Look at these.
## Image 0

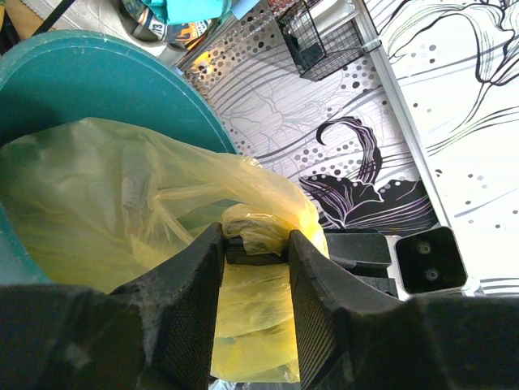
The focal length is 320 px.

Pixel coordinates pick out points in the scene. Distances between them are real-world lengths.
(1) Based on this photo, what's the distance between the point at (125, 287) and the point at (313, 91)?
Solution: 77.5 centimetres
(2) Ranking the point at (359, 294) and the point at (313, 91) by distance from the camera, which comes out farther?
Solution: the point at (313, 91)
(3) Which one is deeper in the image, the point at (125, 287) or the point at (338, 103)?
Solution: the point at (338, 103)
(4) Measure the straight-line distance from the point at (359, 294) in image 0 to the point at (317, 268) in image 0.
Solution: 2.1 centimetres
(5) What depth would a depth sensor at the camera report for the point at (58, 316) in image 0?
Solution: 3.3 centimetres
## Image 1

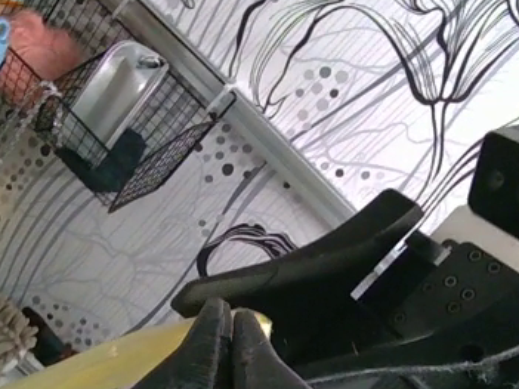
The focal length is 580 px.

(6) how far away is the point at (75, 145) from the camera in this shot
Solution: 59.7 centimetres
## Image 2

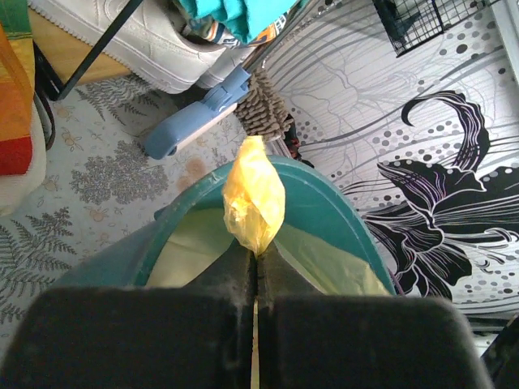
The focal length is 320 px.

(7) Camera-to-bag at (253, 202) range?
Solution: 10.6 centimetres
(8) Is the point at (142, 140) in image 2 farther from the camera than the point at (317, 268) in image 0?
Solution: yep
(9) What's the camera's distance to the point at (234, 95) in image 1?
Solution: 68.5 centimetres
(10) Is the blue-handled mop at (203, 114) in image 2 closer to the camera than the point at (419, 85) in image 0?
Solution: yep
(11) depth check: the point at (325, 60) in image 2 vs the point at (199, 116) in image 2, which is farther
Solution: the point at (325, 60) in image 2
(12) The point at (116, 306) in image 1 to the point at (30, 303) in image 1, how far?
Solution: 15.0 centimetres
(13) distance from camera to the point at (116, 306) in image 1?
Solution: 82.0 centimetres
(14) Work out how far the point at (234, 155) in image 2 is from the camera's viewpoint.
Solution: 60.7 centimetres
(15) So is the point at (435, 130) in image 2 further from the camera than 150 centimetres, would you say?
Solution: nope
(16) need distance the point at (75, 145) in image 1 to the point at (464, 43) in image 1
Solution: 42.1 centimetres
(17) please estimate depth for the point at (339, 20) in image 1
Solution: 66.0 centimetres
